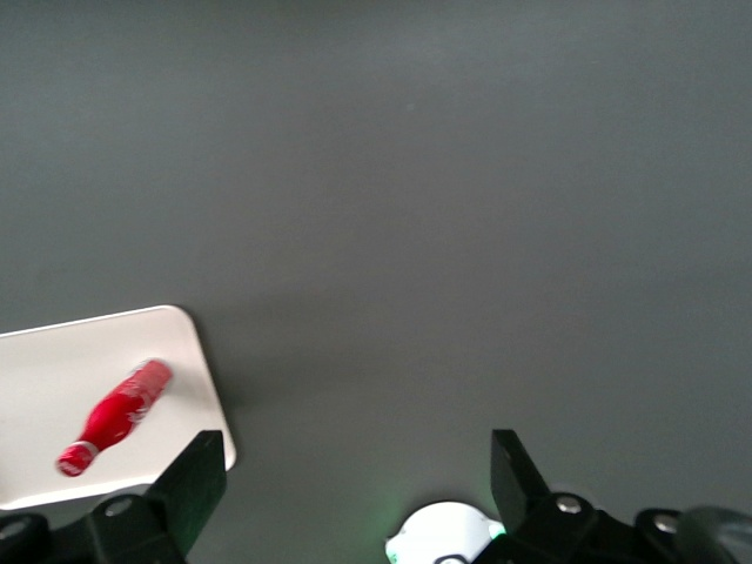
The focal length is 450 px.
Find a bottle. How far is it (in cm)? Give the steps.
Position in the image: (115, 416)
Opposite edges: (98, 403), (128, 433)
Span in pixels = √((128 − 98)² + (433 − 403)²) = 42 px
True span ≈ 4.6 cm
Depth = focal length × true span ÷ span in pixels = 450 × 4.6 ÷ 42 = 49.3 cm
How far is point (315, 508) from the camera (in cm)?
68.7
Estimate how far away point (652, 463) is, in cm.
67.7
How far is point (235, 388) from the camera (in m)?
0.63
